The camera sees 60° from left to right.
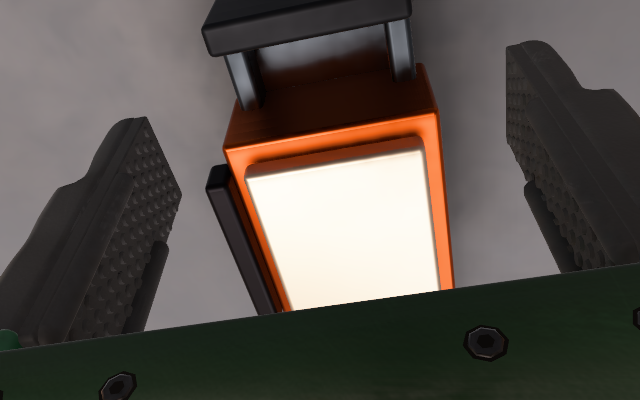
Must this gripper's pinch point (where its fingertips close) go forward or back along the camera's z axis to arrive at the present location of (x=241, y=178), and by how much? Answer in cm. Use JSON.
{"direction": "forward", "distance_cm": 2.6}

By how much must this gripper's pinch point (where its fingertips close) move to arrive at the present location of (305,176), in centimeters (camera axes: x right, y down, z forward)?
(-0.7, 1.3, 1.5)

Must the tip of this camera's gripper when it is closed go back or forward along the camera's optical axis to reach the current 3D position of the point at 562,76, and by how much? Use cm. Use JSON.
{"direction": "back", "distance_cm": 3.3}

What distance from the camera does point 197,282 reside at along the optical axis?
0.276m

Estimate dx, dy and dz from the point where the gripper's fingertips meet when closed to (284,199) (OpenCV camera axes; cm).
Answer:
(-1.4, 2.0, 2.1)

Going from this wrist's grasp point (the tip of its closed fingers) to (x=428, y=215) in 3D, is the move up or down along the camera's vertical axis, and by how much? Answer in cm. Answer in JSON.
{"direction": "down", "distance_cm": 2.5}

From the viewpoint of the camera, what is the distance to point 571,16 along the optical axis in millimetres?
192

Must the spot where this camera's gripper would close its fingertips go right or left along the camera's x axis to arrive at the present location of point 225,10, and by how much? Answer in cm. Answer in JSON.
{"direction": "left", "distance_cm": 3.0}

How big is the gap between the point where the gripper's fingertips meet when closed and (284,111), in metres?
0.033

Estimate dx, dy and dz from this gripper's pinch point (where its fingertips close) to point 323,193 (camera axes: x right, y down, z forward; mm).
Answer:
(-1, 18, 19)

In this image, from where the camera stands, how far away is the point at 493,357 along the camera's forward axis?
59mm

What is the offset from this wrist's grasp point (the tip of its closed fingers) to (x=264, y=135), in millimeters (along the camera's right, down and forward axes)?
(-20, 0, 19)

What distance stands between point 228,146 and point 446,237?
0.081m

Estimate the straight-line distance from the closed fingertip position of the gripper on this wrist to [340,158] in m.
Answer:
0.016

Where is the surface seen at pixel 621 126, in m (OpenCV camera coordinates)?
(0.055, -0.013, 0.101)

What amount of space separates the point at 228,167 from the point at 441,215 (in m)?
0.073

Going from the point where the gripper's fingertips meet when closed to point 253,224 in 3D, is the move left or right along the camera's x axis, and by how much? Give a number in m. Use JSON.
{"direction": "left", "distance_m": 0.025}

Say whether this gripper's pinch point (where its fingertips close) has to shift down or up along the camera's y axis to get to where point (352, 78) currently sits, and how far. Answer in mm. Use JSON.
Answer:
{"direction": "up", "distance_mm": 22}

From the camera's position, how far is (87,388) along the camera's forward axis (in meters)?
0.067

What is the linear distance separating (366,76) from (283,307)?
0.308 feet
